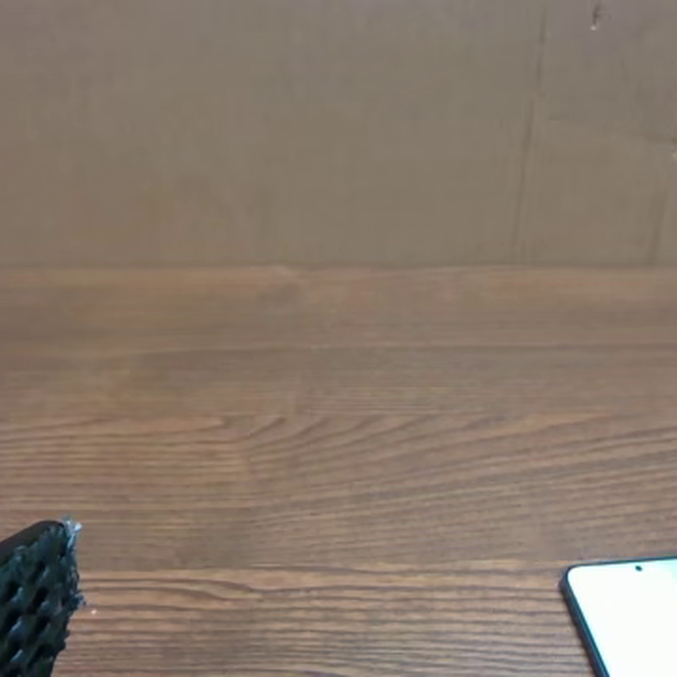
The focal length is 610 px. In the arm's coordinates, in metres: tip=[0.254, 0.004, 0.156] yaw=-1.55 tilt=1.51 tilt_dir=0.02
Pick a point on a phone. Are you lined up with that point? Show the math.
Phone: pixel (644, 627)
Going straight down, the gripper lands: below the image
Gap right in the image ≈ 0.126 m
Gap up in the image ≈ 0.103 m
Image right, in the arm's axes = (cos(yaw), sin(yaw)) = (cos(-1.55), sin(-1.55)) = (0.021, -1.000)
Image up, in the arm's axes = (-sin(yaw), cos(yaw)) = (1.000, 0.021)
Move = gap right · image right + gap up · image up = 0.126 · (0.021, -1.000) + 0.103 · (1.000, 0.021) = (0.106, -0.124) m
New position = tip + move = (0.254, 0.004) + (0.106, -0.124) = (0.360, -0.120) m
Length of the move = √(0.106² + (-0.124)²) = 0.163 m
Lined up (within 0.02 m)? 0.163 ≥ 0.02, so no
